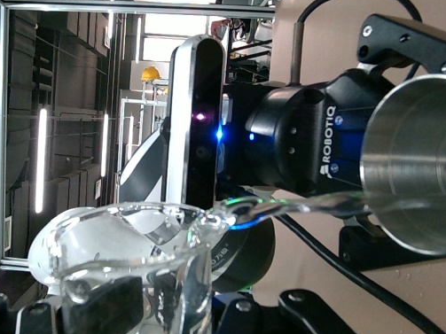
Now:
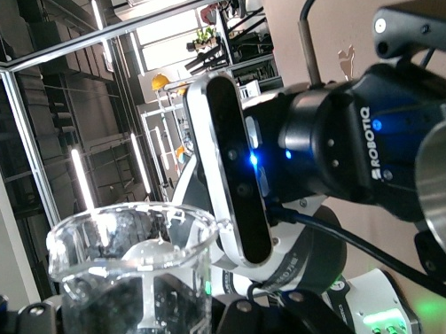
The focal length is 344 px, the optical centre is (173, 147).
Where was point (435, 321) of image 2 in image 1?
out of view
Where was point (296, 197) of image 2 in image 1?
moved
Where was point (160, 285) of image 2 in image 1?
moved
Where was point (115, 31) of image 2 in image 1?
[125, 8]
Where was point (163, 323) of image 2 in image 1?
moved
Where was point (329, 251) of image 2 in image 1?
moved
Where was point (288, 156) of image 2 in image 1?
moved
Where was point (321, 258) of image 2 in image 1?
moved
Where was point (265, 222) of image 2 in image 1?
moved
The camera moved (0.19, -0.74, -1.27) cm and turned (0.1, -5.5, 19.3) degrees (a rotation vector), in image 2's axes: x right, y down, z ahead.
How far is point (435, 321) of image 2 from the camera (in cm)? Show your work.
Match in image 1: out of view, so can't triangulate
Estimated depth ≈ 63.8 cm
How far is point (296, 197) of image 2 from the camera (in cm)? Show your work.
Match in image 1: it moved, so can't triangulate
Estimated depth ≈ 20.8 cm
